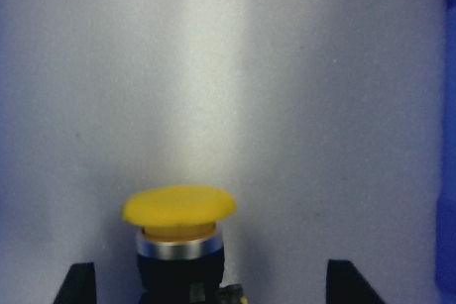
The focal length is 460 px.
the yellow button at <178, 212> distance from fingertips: 0.030 metres
